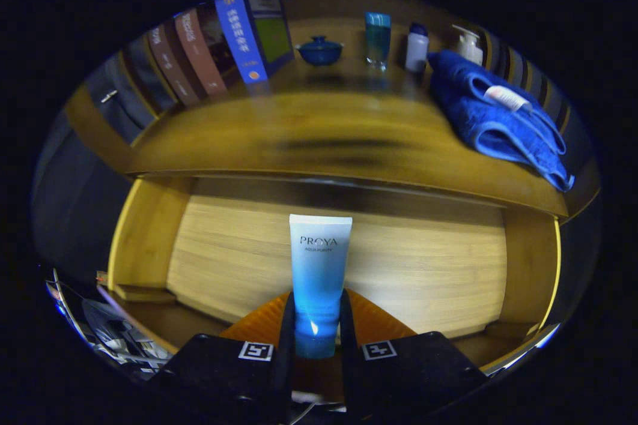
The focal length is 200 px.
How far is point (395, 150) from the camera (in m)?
0.127
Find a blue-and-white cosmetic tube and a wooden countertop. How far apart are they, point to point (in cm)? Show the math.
Blue-and-white cosmetic tube: at (319, 275), depth: about 11.8 cm
Wooden countertop: at (315, 136), depth: about 13.8 cm
Gap in the image plane: about 11.2 cm
Depth gap = 13.8 - 11.8 = 2.0 cm
Total distance = sqrt(gap in the image plane^2 + depth gap^2) = sqrt(11.2^2 + 2.0^2) = 11.4 cm
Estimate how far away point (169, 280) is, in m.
0.211
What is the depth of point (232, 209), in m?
0.235
